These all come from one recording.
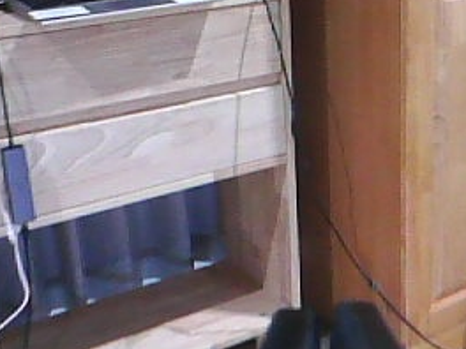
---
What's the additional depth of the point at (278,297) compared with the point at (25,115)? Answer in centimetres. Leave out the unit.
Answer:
44
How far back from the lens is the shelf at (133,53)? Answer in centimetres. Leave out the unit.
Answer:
139
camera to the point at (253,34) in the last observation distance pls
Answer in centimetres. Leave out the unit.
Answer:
148
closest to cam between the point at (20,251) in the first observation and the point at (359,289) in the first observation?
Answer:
point at (20,251) in the first observation
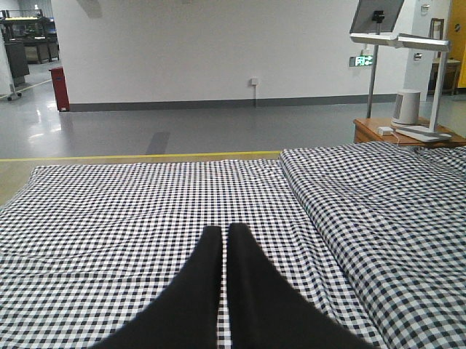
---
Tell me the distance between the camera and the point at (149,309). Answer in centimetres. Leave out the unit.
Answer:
7
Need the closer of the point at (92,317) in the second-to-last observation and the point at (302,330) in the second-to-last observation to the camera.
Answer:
point at (302,330) in the second-to-last observation
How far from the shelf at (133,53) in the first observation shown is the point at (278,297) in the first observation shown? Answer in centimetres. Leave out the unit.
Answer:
64
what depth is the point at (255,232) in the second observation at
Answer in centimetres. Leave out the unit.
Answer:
98
